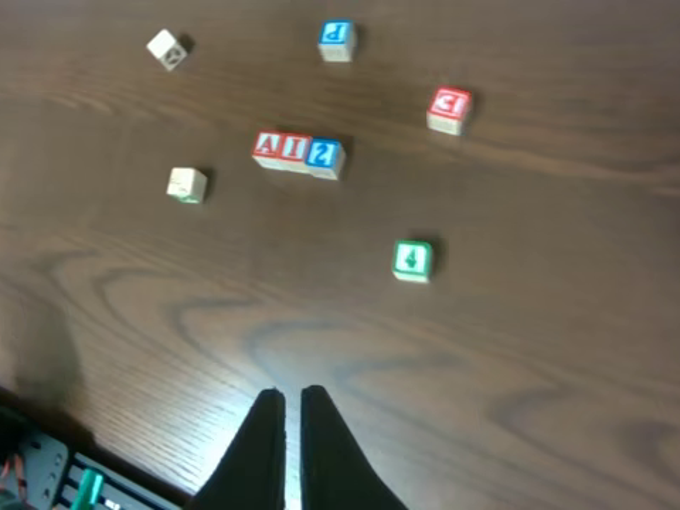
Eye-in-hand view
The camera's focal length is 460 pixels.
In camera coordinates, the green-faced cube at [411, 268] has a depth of 400mm.
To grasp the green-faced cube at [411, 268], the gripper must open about 31mm.
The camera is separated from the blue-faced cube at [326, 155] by 452mm.
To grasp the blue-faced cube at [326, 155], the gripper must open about 39mm.
